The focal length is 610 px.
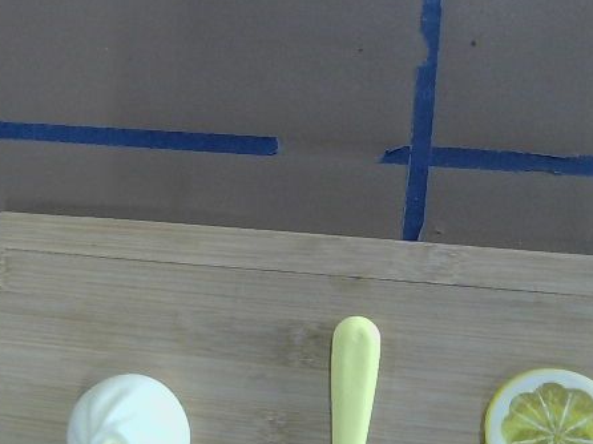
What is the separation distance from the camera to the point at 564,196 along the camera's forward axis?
0.305m

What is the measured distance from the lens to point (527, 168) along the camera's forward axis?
0.307m

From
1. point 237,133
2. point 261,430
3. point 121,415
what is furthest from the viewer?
point 237,133

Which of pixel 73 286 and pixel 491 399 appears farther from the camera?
pixel 73 286

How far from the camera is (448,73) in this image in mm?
312

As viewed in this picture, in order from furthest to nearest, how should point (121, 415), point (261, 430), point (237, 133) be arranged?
point (237, 133)
point (261, 430)
point (121, 415)

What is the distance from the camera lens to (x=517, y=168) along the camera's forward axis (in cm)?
30.8

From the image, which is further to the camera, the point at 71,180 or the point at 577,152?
the point at 71,180

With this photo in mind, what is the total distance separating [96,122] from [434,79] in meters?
0.181

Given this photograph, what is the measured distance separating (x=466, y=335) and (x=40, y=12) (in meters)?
0.285

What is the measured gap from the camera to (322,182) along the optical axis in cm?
31.8

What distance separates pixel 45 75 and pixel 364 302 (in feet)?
0.705

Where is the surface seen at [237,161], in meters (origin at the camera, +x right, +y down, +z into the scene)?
(-0.031, -0.032, 0.324)

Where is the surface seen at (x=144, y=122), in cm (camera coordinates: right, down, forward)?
(-8.3, -5.4, 33.0)

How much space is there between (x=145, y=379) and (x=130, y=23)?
0.623ft

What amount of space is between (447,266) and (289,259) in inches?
2.95

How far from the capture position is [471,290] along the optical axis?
29.3cm

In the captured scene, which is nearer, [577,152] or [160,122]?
[577,152]

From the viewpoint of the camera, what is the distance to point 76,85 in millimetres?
334

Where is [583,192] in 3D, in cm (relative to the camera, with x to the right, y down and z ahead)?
(13.7, -1.4, 30.4)

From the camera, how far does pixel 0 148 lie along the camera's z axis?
33.9cm

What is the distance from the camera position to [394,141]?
31.5 cm

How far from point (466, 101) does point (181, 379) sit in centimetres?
19.9
